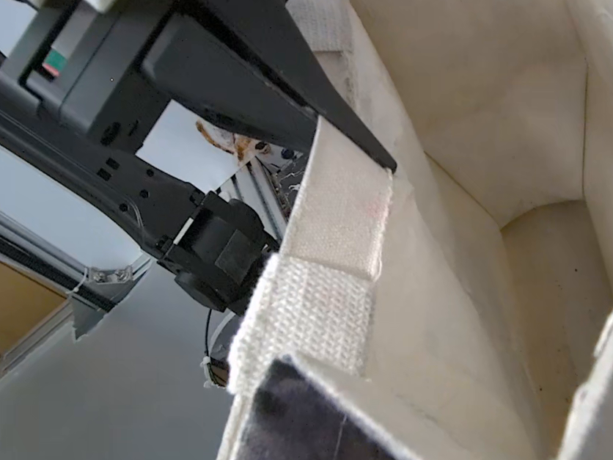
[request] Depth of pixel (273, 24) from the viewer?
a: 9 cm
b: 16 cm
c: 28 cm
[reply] b
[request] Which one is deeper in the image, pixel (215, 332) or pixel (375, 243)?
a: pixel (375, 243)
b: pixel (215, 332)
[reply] b
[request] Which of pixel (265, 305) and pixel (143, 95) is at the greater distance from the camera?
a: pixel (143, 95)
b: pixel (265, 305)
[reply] a
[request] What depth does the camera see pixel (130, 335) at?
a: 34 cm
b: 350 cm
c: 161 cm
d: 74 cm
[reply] d
